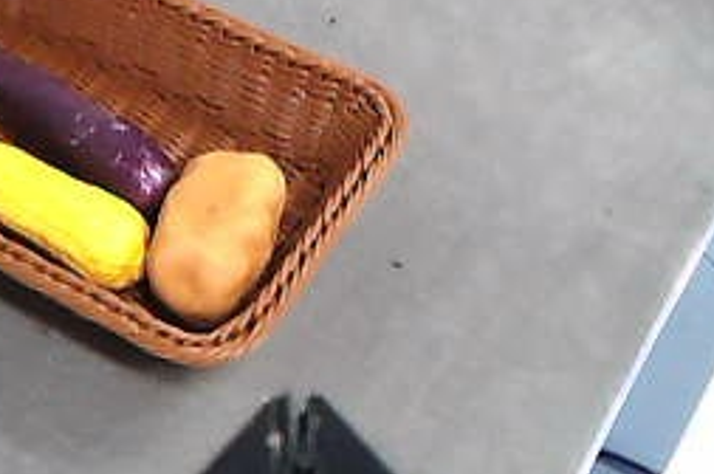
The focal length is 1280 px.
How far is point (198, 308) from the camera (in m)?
0.580
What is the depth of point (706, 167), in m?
0.717
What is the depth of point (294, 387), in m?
0.611
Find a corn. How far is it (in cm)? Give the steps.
Pixel: (77, 221)
Edge pixels: (18, 233), (56, 170)
Apparent size = √((56 - 18)² + (233 - 170)²) = 74 px
Physical size ≈ 3.5 cm
Depth = focal length · physical size / apparent size = 1280 · 3.5 / 74 = 60.5 cm
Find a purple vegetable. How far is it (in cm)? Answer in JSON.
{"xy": [57, 122], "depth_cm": 65.3}
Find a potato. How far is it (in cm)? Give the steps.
Pixel: (221, 210)
Edge pixels: (156, 220), (271, 249)
Apparent size = √((271 - 156)² + (249 - 220)²) = 119 px
Physical size ≈ 5.5 cm
Depth = focal length · physical size / apparent size = 1280 · 5.5 / 119 = 59.2 cm
